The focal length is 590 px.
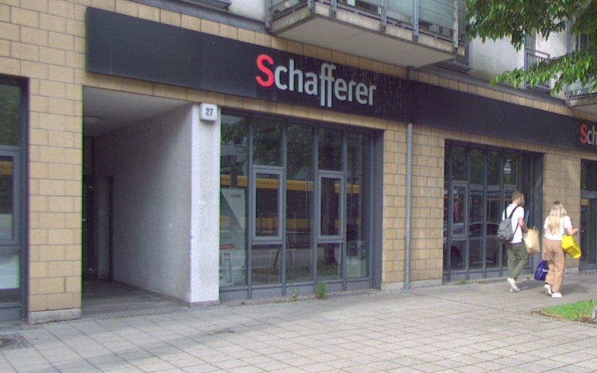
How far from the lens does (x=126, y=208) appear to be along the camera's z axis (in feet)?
38.0

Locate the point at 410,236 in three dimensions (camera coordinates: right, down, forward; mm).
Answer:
(2178, 926, 11122)

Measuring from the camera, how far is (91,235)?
527 inches

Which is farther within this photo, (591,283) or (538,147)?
(538,147)

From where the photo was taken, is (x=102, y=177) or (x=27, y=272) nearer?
(x=27, y=272)

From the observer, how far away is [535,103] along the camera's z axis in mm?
13679

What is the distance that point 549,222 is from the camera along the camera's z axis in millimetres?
10431

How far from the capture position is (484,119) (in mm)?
12347

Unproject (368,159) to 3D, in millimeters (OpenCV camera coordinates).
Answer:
(1399, -518, 11451)

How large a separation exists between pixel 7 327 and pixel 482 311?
6.35 m

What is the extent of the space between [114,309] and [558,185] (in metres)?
10.8

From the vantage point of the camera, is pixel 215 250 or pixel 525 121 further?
pixel 525 121

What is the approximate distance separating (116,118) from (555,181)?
10105 mm

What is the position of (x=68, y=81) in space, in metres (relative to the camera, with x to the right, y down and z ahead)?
(-2.90, -1.28, 8.11)

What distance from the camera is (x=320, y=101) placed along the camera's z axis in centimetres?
999

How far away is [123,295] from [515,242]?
23.5 ft

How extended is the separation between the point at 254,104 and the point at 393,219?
3480 mm

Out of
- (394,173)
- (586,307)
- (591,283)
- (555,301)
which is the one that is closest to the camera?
(586,307)

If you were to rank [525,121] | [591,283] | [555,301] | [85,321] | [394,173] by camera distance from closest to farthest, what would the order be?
[85,321] → [555,301] → [394,173] → [591,283] → [525,121]

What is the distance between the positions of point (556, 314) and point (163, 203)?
6494mm

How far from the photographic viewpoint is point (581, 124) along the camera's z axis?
14.4 m

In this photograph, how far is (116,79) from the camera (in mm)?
8438

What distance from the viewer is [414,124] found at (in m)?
11.5
